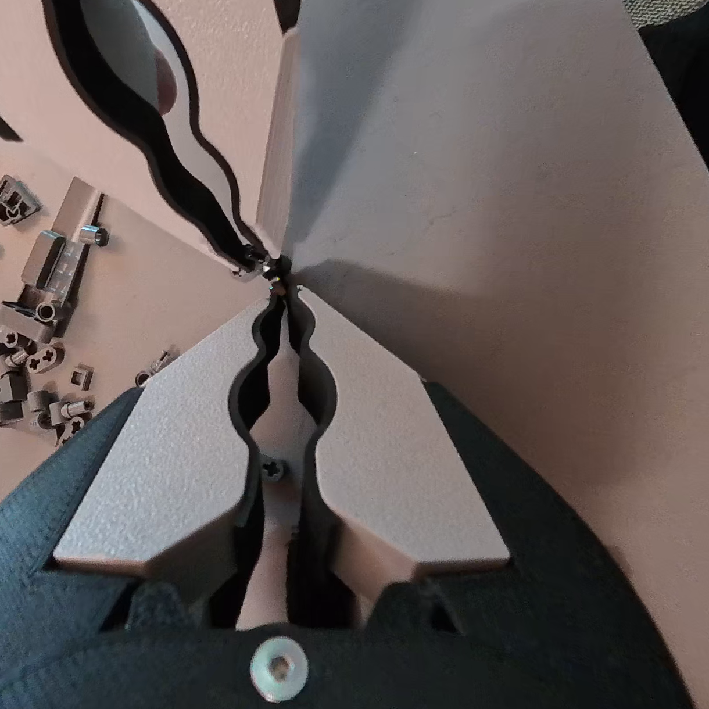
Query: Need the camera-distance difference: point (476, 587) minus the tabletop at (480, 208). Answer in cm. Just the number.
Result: -8.2
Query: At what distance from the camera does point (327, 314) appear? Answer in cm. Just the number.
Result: 11.7
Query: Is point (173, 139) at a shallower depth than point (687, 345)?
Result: no
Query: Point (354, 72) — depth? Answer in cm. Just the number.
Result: 15.7
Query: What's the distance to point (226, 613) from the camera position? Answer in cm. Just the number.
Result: 14.9
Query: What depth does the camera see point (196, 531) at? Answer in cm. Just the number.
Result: 6.4
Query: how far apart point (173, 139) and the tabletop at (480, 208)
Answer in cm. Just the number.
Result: 11.3
